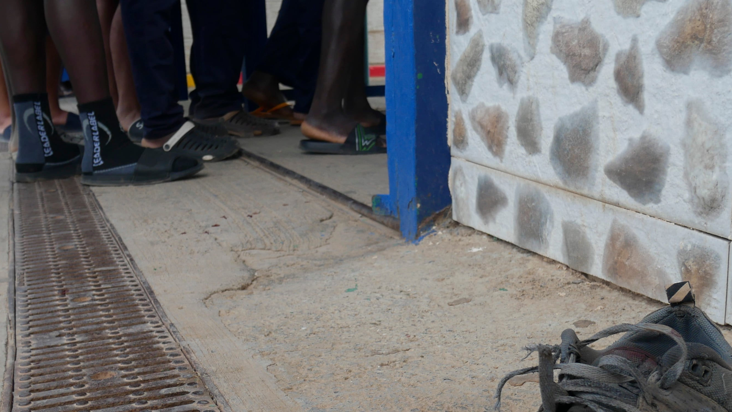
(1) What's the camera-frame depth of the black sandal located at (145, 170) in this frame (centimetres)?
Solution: 274.2 cm
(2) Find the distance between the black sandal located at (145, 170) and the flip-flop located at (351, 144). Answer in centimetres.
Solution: 50.4 cm
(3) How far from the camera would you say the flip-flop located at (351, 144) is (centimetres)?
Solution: 298.0 cm
